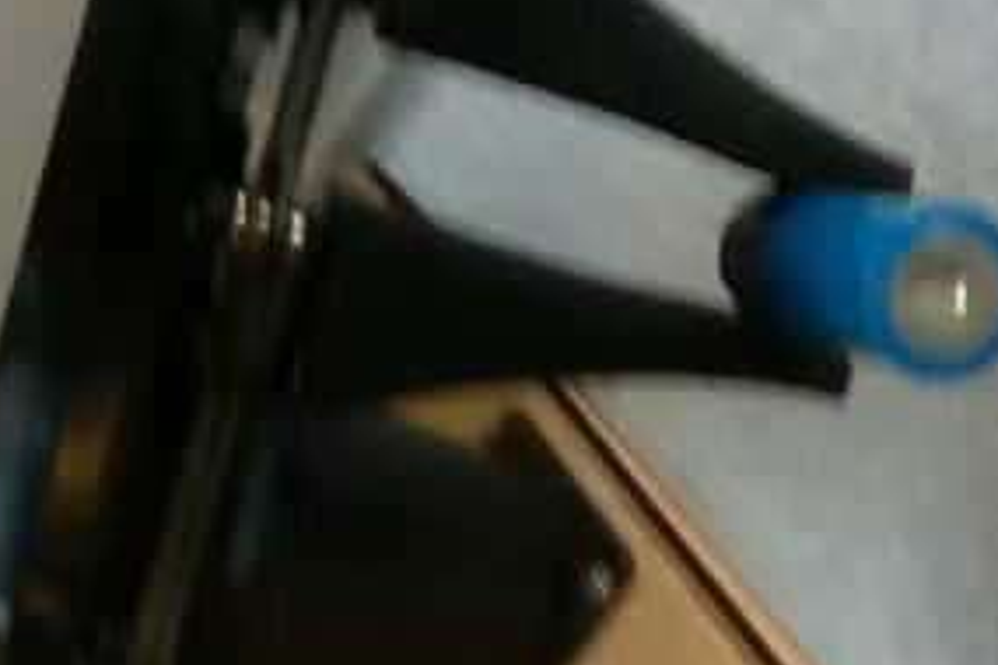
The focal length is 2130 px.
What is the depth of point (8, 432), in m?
0.25
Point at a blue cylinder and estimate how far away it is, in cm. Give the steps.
Pixel: (901, 281)
Opposite edges: (884, 354), (902, 202)
Size in the image = sqrt((902 - 884)^2 + (354 - 202)^2) = 153 px
True size ≈ 1.7 cm
Depth = focal length * true size / size in the image = 2130 * 1.7 / 153 = 23.7 cm
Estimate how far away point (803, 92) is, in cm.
53.6
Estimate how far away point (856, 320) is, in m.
0.23
